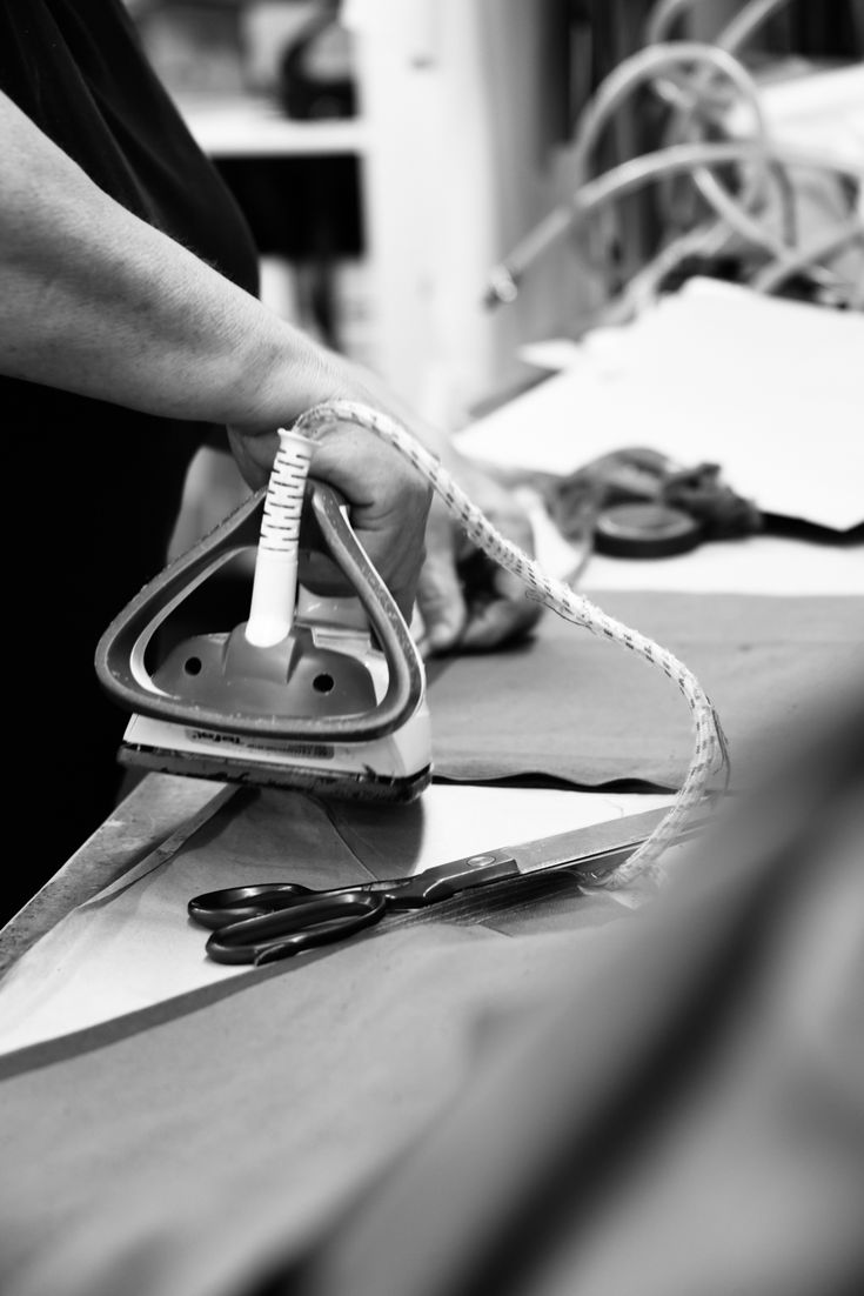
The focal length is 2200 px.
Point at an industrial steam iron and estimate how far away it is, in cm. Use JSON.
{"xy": [275, 656], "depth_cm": 114.1}
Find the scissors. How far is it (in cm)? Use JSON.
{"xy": [366, 903], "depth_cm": 107.7}
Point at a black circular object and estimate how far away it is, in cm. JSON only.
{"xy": [645, 532], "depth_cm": 162.4}
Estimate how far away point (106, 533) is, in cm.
144.8
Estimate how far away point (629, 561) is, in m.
1.630
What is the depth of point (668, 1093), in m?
0.625
